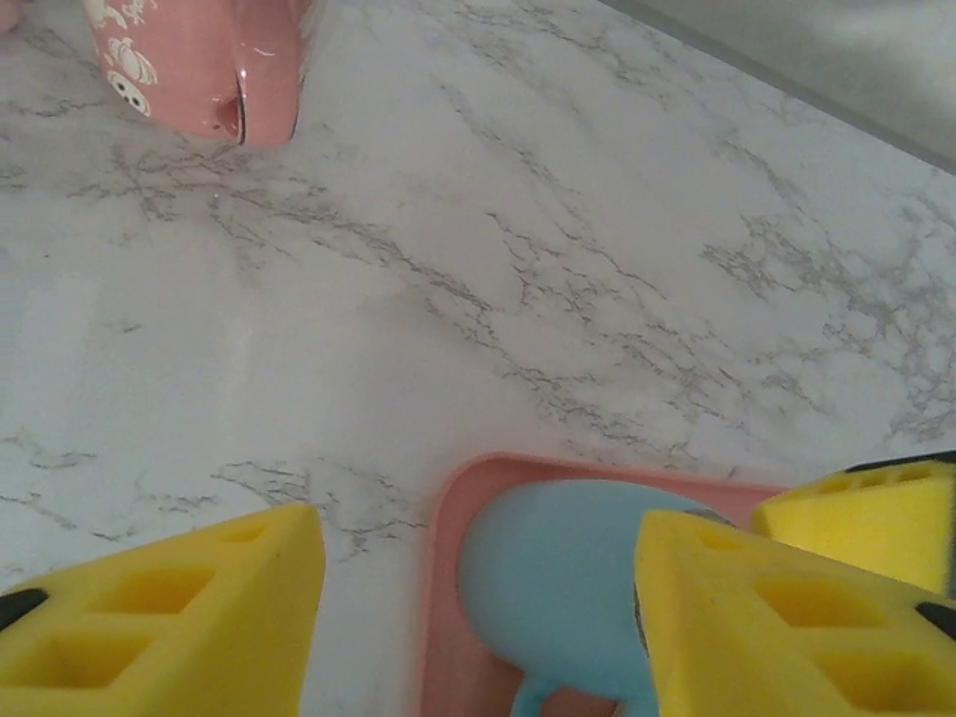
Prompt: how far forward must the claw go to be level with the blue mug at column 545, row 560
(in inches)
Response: about 3.3 in

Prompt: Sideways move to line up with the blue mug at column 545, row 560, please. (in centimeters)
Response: right by 2.4 cm

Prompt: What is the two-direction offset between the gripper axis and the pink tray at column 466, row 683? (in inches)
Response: left by 0.2 in, down by 6.7 in

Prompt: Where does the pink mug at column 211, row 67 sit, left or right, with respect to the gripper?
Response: left

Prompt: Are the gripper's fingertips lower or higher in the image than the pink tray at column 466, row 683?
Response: higher

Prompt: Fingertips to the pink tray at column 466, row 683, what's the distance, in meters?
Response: about 0.188 m

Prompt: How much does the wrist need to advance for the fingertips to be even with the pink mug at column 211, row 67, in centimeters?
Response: about 16.4 cm

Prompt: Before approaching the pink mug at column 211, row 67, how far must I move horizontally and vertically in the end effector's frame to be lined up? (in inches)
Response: left by 3.9 in, up by 2.4 in

